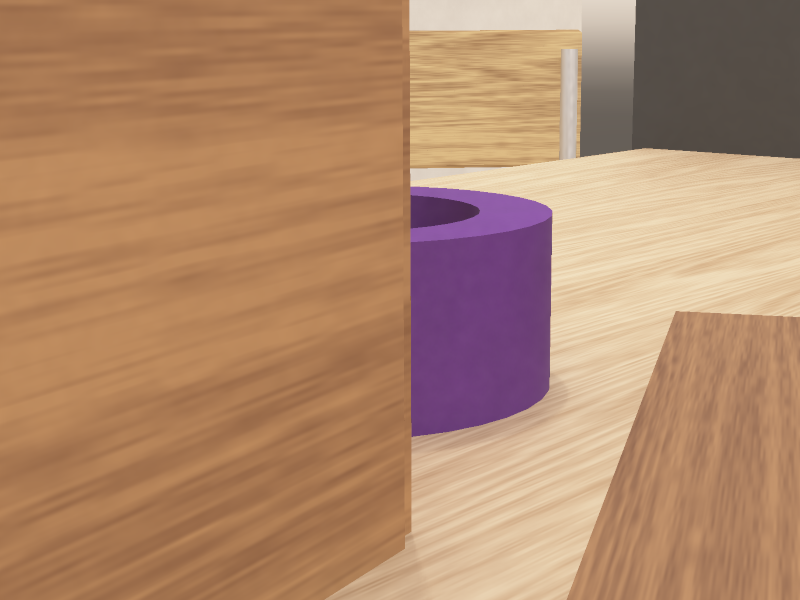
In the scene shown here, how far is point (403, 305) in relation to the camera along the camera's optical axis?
0.861 ft

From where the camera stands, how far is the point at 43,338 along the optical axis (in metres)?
0.183

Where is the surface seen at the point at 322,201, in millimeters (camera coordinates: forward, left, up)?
(236, 13, 16)

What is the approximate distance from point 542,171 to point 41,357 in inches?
29.33

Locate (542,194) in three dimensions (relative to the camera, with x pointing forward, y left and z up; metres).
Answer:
(0.796, -0.080, 0.060)

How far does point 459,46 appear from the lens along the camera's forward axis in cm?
224.7

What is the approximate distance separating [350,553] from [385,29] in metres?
0.094

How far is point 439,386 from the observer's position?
13.54 inches

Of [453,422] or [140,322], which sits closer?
[140,322]

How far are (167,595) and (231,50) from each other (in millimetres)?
82

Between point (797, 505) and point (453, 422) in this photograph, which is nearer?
point (797, 505)

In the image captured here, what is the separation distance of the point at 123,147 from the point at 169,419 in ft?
0.135

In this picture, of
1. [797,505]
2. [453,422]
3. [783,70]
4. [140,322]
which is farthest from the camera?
[783,70]

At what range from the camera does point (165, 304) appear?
0.668 ft

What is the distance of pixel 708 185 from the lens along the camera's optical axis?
2.730 feet

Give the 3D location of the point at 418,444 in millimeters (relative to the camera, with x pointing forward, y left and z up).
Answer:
(337, -4, -35)

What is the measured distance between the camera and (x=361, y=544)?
25.8 cm

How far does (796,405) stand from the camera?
0.368 metres

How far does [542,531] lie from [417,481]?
0.129ft

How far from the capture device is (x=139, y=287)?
19.8 centimetres

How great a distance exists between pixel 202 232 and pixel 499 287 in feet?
0.496

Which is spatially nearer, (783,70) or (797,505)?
(797,505)

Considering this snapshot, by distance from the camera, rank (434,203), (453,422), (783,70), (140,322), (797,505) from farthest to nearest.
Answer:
(783,70) > (434,203) > (453,422) > (797,505) > (140,322)
